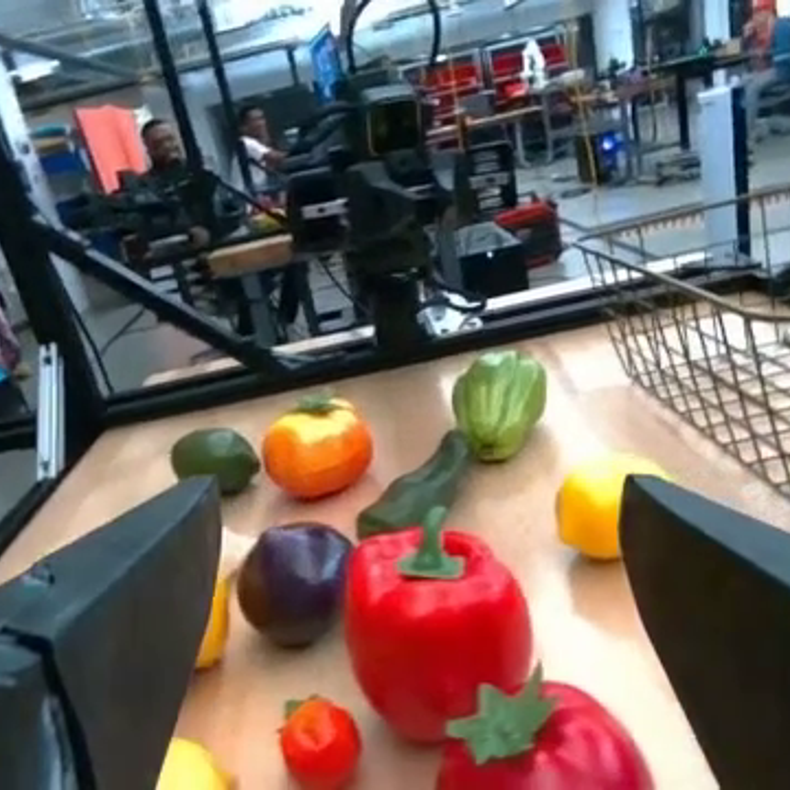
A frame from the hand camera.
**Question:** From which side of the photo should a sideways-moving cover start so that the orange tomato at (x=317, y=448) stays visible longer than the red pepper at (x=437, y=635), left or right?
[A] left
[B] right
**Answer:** B

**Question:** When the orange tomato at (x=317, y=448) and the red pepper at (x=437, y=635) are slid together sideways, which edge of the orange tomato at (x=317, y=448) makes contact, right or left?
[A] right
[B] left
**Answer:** A

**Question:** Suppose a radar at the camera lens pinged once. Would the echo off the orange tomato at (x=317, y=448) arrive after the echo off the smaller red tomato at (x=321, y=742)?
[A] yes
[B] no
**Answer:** A

